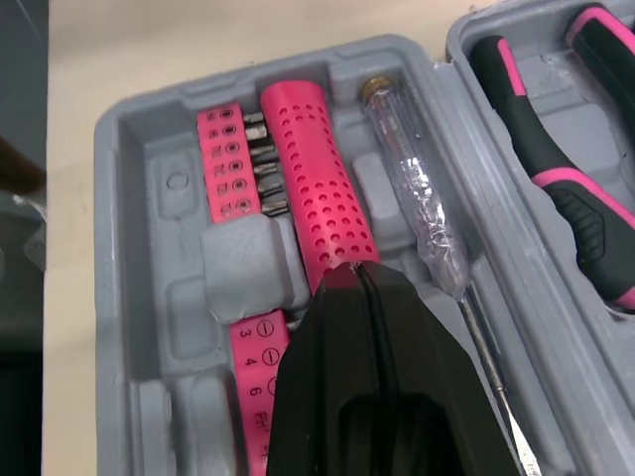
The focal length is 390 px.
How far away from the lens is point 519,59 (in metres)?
0.139

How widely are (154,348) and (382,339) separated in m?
0.070

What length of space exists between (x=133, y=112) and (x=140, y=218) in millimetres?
38

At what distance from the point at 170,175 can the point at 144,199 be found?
1.2cm

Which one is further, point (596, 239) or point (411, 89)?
point (411, 89)

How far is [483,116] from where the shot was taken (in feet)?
0.369

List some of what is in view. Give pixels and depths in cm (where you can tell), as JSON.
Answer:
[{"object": "clear screwdriver", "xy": [417, 213]}, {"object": "pink hammer handle", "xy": [318, 198], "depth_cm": 11.3}]

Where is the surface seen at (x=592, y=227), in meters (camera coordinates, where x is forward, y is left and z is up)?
(0.102, -0.072, 0.003)

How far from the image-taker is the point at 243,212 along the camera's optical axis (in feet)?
0.380

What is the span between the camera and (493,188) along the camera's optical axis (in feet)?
0.356

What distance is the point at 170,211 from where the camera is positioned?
0.125 metres

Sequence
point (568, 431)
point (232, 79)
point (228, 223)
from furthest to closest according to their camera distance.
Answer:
point (232, 79) > point (228, 223) > point (568, 431)

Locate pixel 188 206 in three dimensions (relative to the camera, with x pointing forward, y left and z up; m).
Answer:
(0.126, 0.042, 0.010)

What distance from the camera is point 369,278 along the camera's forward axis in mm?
89

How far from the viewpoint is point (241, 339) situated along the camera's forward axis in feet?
0.336

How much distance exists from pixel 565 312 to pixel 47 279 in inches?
6.10

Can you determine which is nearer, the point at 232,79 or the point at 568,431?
the point at 568,431

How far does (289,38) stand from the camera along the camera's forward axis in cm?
15.7
